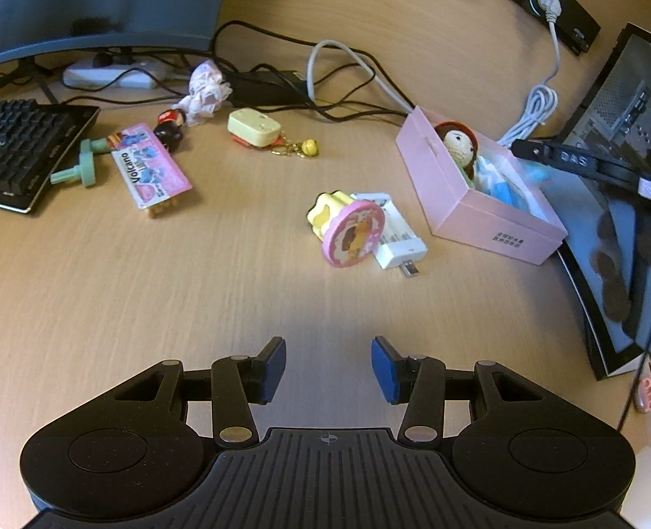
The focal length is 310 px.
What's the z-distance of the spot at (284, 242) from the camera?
24.9cm

